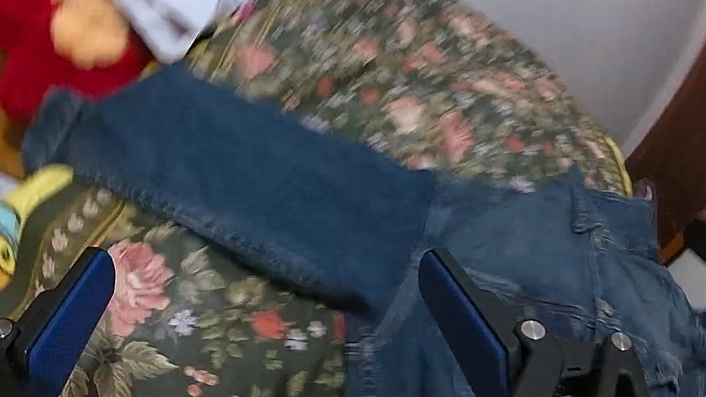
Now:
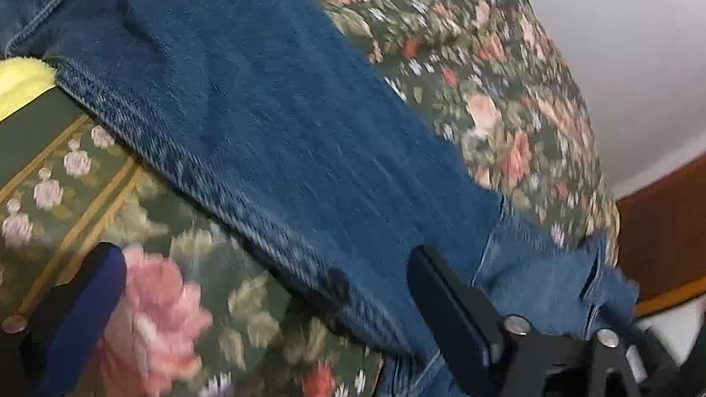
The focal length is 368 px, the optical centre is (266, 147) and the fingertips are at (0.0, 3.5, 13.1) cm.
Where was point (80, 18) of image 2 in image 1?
[81, 137]
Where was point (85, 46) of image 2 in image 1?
[86, 151]
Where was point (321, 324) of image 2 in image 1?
[260, 280]
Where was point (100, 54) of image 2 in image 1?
[94, 153]
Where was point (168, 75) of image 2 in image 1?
[133, 154]
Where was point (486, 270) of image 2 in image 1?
[434, 232]
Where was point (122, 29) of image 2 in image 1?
[104, 137]
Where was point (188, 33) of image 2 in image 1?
[141, 129]
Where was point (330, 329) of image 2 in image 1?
[267, 283]
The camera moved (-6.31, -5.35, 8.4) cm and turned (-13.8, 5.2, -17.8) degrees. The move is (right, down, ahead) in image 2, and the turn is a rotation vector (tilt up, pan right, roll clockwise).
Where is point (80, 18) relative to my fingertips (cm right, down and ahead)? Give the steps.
In image 1: (81, 137)
Lens distortion: too large to triangulate
Depth: about 15.8 cm
Right of the camera: about -9.2 cm
Down from the camera: about -6.4 cm
From the fingertips = (right, down, depth) - fingertips = (-9.2, -6.4, 15.8) - (0.0, 3.5, 13.1) = (-9.2, -9.9, 2.7) cm
Between the fingers? no
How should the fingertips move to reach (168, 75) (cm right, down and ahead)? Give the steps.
In image 1: (133, 154)
Lens distortion: too large to triangulate
Depth: about 14.2 cm
Right of the camera: about -3.9 cm
Down from the camera: about -2.9 cm
From the fingertips = (right, down, depth) - fingertips = (-3.9, -2.9, 14.2) - (0.0, 3.5, 13.1) = (-3.9, -6.4, 1.1) cm
Between the fingers? no
